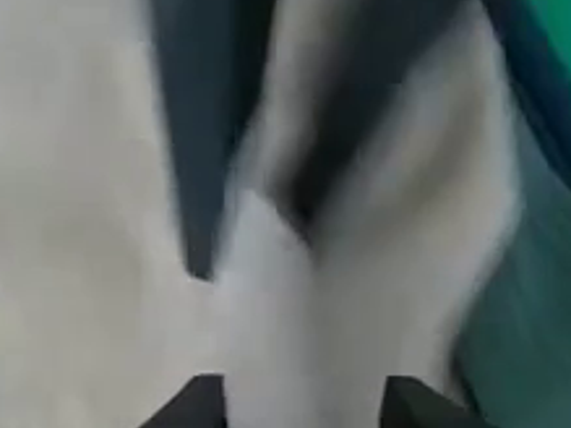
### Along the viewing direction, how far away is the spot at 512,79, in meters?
Approximately 0.226 meters.

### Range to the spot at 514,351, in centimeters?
Its depth is about 19.8 centimeters.

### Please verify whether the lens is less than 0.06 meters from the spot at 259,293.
no

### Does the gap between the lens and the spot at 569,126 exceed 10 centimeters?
yes

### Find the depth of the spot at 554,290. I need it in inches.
Approximately 7.9 inches.

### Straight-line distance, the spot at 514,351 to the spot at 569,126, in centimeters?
About 6.3 centimeters, straight-line.

